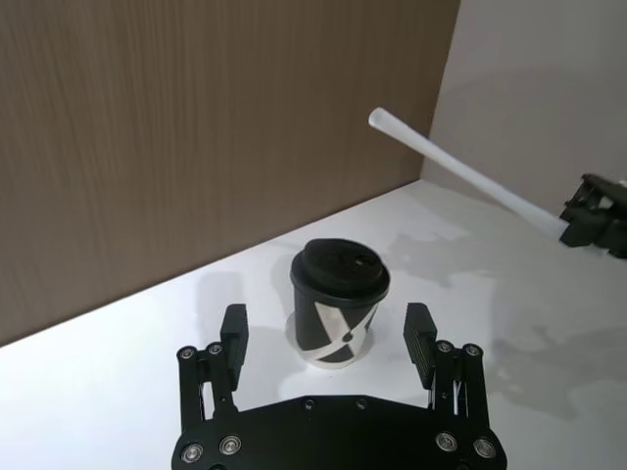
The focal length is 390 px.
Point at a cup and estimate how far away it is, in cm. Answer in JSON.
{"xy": [340, 279], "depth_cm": 31.0}
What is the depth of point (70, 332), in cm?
36.8
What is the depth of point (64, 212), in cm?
34.1
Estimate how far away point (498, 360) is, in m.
0.377
